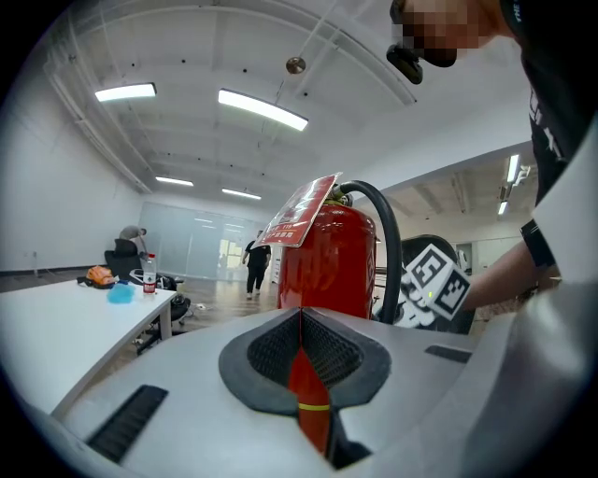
What's the depth to the extinguisher at (327, 261), in centimeters? Round it. Answer: 14 cm
how much deeper in the frame is pixel (192, 284) than pixel (307, 109)
(in centimeters) Round it. Answer: 117 cm
Now find how far pixel (307, 109) is from the extinguisher at (327, 261). (in centimeters) Round it. Answer: 314 cm
Estimate the distance between the camera and pixel (298, 139). (in centimeters) Round it. Answer: 292 cm
